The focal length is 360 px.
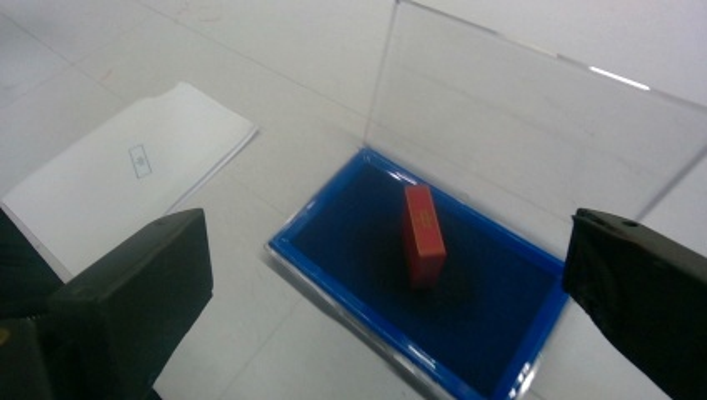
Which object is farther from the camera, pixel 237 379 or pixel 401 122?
pixel 401 122

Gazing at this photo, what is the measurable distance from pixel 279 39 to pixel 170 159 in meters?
0.14

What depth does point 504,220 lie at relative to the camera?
206 millimetres

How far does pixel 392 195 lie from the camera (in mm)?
202

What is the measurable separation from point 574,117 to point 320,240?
188mm

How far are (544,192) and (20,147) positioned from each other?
0.36 metres

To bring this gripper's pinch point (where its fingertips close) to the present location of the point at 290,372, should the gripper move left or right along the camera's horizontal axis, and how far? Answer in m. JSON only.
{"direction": "left", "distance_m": 0.038}

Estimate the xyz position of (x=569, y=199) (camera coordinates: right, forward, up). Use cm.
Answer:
(12.6, 21.0, 0.0)

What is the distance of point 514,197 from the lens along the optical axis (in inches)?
8.38

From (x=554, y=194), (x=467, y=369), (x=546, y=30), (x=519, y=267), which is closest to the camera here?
(x=467, y=369)

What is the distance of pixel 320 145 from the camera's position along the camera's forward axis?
0.24 metres

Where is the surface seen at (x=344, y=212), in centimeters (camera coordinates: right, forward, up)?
(-0.5, 19.8, -0.7)

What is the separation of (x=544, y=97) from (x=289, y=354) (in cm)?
23.3

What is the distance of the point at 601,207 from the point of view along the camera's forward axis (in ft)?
0.67

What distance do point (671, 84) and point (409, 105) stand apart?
0.598 feet

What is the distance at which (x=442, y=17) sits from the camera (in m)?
0.31

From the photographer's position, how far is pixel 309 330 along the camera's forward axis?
0.599 feet

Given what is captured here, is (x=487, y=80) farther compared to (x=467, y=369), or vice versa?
(x=487, y=80)

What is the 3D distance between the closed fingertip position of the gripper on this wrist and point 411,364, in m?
0.08

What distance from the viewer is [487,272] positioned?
0.17 meters

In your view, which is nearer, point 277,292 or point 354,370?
point 354,370

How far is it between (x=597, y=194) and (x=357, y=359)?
166mm

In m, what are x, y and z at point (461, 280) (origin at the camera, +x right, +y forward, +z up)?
(0.052, 0.174, -0.039)

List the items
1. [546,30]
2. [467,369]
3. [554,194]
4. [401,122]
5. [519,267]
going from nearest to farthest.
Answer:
[467,369] < [519,267] < [554,194] < [401,122] < [546,30]

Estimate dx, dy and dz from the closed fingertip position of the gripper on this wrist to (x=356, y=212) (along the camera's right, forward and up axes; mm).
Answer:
(-7, 85, -1)

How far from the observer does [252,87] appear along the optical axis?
0.28 metres

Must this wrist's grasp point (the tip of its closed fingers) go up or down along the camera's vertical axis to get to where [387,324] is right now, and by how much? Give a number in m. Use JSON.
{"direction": "down", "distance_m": 0.051}
